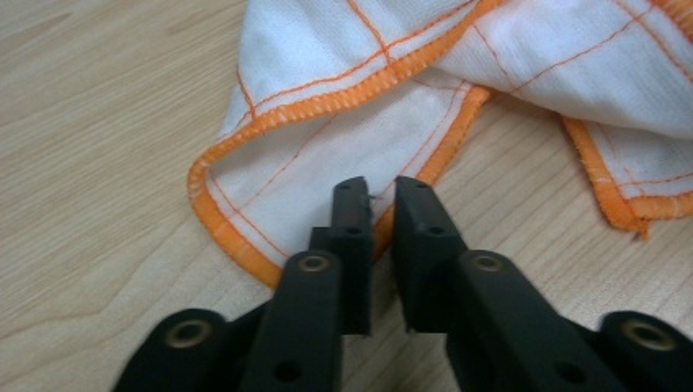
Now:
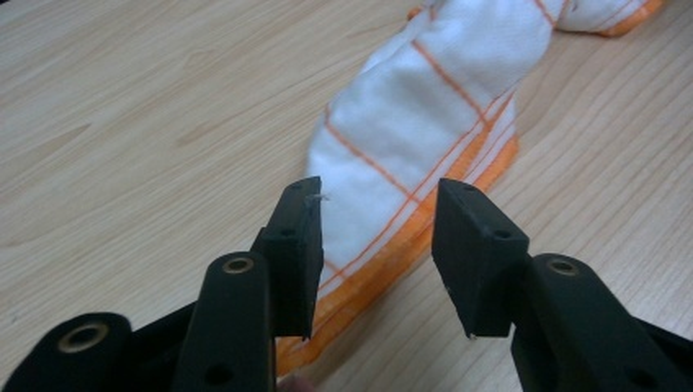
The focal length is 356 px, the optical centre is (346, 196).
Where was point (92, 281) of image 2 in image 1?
[69, 166]
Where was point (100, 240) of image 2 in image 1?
[79, 127]
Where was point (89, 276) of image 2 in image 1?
[66, 161]
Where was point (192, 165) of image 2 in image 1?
[183, 53]
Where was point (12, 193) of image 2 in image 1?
out of view
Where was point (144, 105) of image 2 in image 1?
out of view
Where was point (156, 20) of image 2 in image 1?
out of view
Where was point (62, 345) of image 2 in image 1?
on the gripper
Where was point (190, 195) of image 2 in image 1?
[180, 82]
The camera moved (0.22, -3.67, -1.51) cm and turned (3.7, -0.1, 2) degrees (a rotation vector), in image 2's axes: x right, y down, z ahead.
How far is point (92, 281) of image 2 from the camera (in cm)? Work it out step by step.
Match in image 1: (69, 166)
Lens distortion: small
With the camera's turn undone = (69, 166) rotated by (-3.7, 0.1, -2) degrees = (70, 199)
Disparity in y = 199 − 281 = -82 px
Pixels from centre = 199 − 196 = 3 px
Depth = (focal length × move down − pixels from centre × move ahead) ÷ disparity = (356 × (-3.67) − 3 × (-1.51)) ÷ (-82) = (-1306.52 − (-4.53)) ÷ (-82) = -1301.99 ÷ (-82) = 15.9 cm
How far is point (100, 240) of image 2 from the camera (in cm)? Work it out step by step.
Match in image 1: (79, 127)
Lens distortion: small
With the camera's turn undone = (79, 127) rotated by (-3.7, 0.1, -2) degrees = (81, 160)
Disparity in y = 160 − 240 = -80 px
Pixels from centre = 160 − 196 = -36 px
Depth = (focal length × move down − pixels from centre × move ahead) ÷ disparity = (356 × (-3.67) − (-36) × (-1.51)) ÷ (-80) = (-1306.52 − 54.36) ÷ (-80) = -1360.88 ÷ (-80) = 17.0 cm
